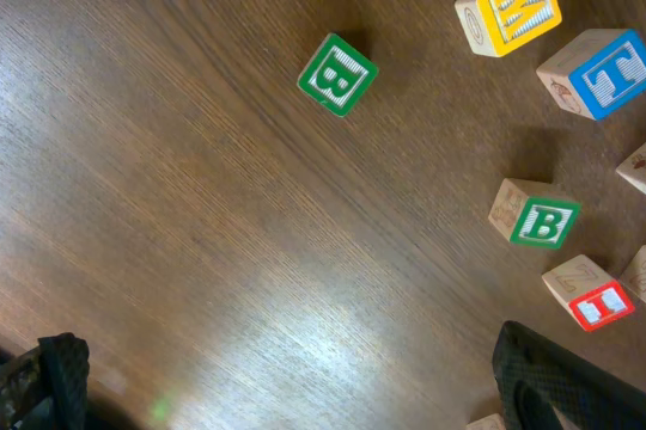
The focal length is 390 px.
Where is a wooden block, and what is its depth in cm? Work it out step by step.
Pixel: (587, 292)
Opposite edges: (566, 307), (611, 277)
Size in pixels = sqrt((611 - 566)^2 + (307 - 277)^2) = 54 px
True size ≈ 3.1 cm
Depth = focal length * true size / size in pixels = 390 * 3.1 / 54 = 22.4 cm
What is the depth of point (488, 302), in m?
0.280
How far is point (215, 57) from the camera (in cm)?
22.1
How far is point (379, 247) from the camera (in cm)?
26.7
